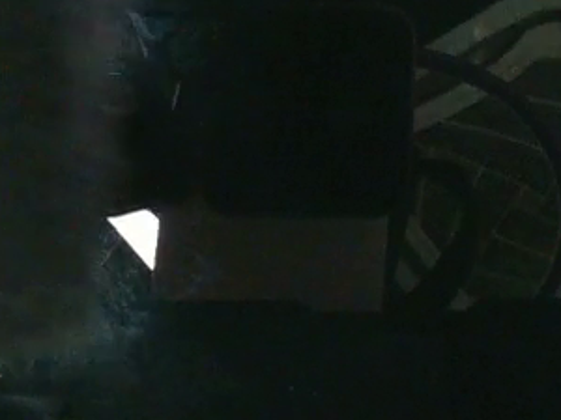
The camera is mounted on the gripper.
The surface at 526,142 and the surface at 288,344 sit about 3 cm from each other.
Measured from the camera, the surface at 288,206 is 8 cm away.
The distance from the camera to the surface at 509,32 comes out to 8 cm.
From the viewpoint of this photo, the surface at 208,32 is 8 cm away.
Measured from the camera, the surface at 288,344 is 8 cm away.
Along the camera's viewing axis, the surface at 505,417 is 8 cm out.
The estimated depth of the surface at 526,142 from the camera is 8 cm.
